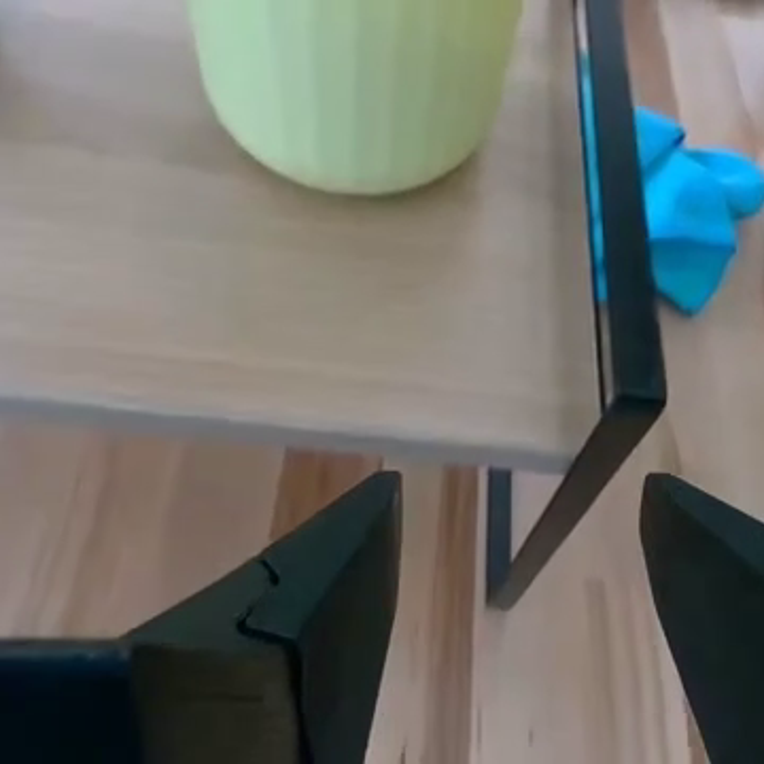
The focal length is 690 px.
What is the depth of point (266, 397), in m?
0.160
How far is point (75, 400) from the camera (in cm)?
15.3
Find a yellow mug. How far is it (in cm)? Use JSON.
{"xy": [351, 83], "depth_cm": 15.7}
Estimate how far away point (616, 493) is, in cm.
32.3
